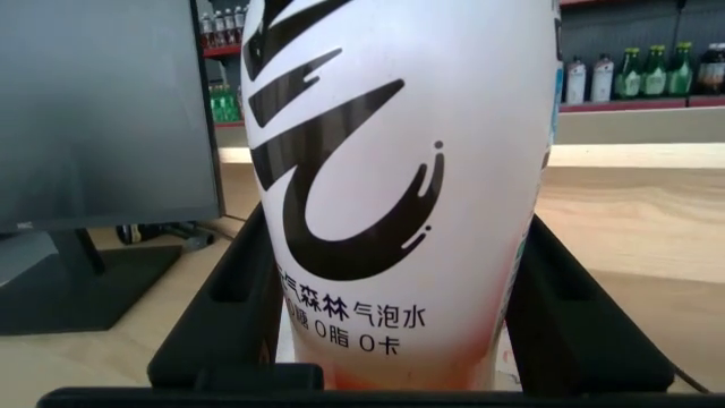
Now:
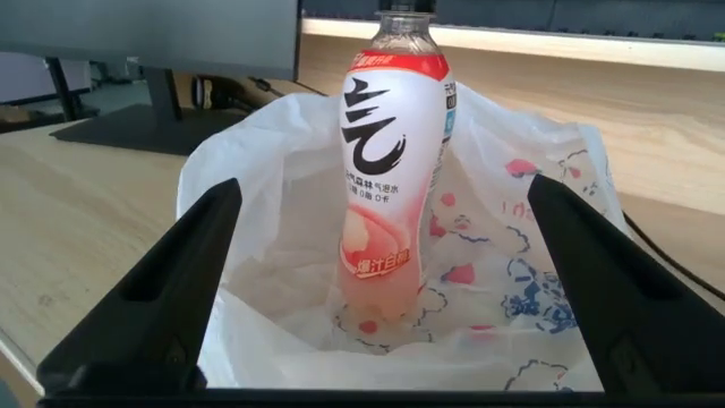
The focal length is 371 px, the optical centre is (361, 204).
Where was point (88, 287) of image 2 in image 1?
out of view
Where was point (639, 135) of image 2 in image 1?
[612, 212]
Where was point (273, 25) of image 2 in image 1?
[187, 162]
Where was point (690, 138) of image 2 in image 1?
[666, 209]
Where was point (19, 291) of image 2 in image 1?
out of view
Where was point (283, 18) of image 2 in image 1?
[197, 154]
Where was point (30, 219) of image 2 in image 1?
out of view
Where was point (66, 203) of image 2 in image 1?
out of view
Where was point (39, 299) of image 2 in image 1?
out of view
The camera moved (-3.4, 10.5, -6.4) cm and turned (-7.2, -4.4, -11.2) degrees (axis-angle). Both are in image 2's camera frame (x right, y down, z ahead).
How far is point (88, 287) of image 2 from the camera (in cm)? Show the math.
Match in image 1: out of view, so can't triangulate
Depth ~ 29.9 cm
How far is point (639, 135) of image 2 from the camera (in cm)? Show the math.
Match in image 1: (612, 212)
Lens distortion: small
With the camera's turn undone = (612, 212) rotated by (7.2, 4.4, 11.2) degrees = (653, 219)
Parallax in y = 219 - 135 = 84 px
Pixels from centre = 219 - 204 = 15 px
Depth = (focal length * move down - pixels from centre * move ahead) / parallax = (371 * 10.5 - 15 * (-6.4)) / 84 = (3895.5 - (-96)) / 84 = 3991.5 / 84 = 47.5 cm
